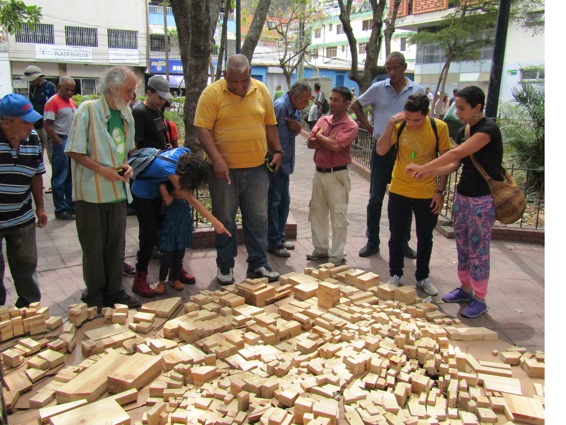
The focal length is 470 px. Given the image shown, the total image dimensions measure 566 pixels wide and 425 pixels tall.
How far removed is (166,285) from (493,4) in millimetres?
22095

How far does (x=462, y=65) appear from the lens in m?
35.9

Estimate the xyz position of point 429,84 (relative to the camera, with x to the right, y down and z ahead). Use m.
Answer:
(11.38, -10.00, 37.52)

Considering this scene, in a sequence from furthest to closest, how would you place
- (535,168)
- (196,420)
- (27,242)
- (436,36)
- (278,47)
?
1. (278,47)
2. (436,36)
3. (535,168)
4. (27,242)
5. (196,420)

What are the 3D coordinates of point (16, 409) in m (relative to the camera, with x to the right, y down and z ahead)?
(-1.54, 1.14, 2.68)

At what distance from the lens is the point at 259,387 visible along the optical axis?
278cm

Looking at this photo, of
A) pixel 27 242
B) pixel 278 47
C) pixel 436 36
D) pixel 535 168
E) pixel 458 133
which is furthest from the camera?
pixel 278 47

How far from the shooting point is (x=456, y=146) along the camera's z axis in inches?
164

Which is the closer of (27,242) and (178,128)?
(27,242)

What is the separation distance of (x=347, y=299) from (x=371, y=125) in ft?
8.25

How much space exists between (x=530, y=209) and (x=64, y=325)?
24.4ft

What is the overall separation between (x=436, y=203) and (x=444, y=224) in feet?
8.32

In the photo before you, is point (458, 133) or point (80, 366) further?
point (458, 133)

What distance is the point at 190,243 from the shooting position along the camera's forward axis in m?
5.25

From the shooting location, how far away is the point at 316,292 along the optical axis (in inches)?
170

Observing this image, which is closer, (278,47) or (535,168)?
(535,168)

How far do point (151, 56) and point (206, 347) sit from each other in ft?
127

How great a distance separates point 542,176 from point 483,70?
2914cm

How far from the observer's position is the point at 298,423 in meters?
2.58

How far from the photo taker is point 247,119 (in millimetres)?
4419

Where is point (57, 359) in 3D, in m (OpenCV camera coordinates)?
(-1.51, 0.98, 3.11)

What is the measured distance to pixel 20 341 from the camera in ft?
10.6

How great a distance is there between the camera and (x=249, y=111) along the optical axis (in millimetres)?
4412
